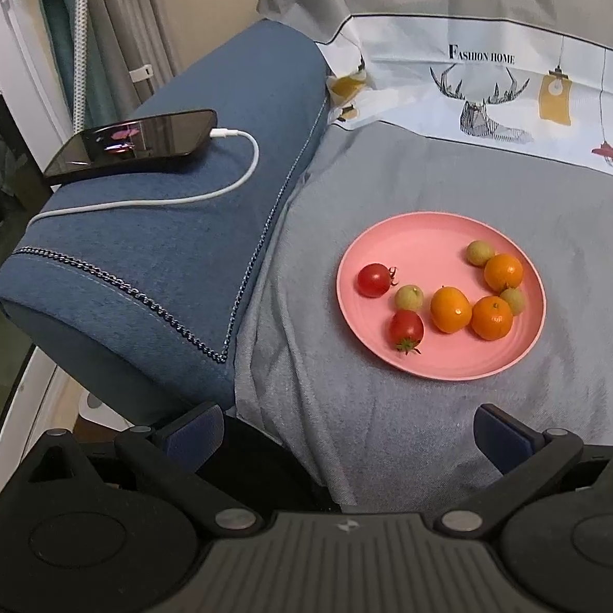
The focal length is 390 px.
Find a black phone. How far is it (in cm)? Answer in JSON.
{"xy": [160, 142], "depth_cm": 26.1}
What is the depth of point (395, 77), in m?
0.606
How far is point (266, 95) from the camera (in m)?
0.383
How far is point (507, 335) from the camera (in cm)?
33.2
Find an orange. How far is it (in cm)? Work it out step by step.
Position in the image: (449, 304)
Opposite edges: (440, 289), (460, 329)
Size in pixels = √((460 − 440)² + (329 − 289)²) = 45 px
Actual size ≈ 3.9 cm
Depth = focal length × actual size / size in pixels = 390 × 3.9 / 45 = 33.8 cm
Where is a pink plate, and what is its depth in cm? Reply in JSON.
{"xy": [426, 246], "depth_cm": 39.6}
